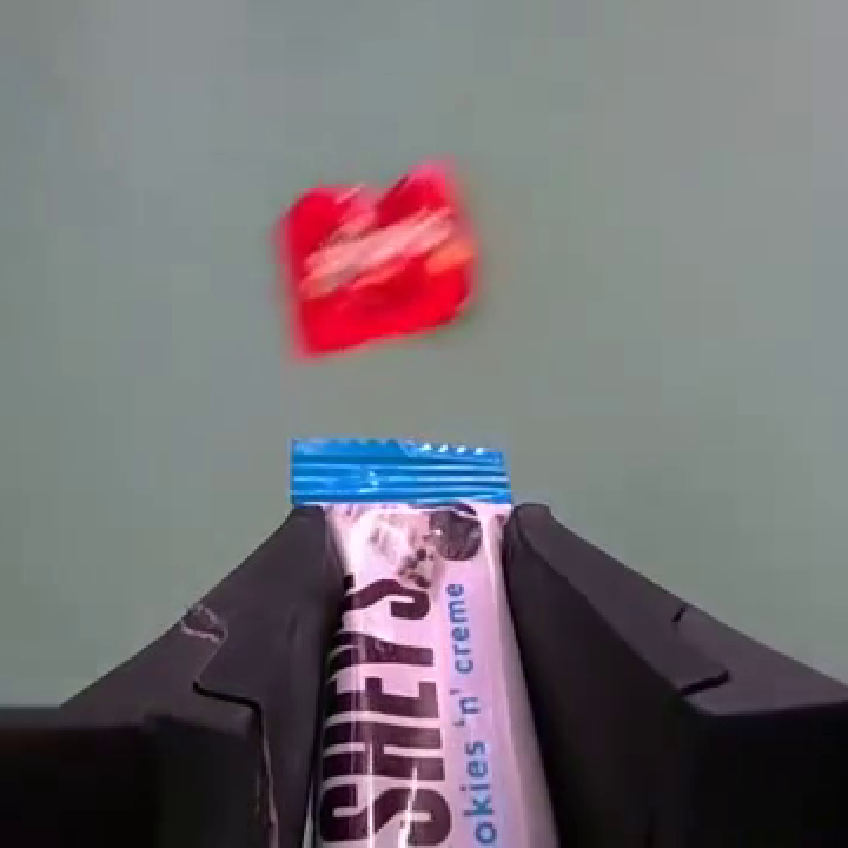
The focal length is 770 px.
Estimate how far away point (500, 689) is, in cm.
8.7
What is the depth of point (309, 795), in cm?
8.3
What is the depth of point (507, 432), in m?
0.32
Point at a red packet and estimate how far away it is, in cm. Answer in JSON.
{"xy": [378, 248], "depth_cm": 33.6}
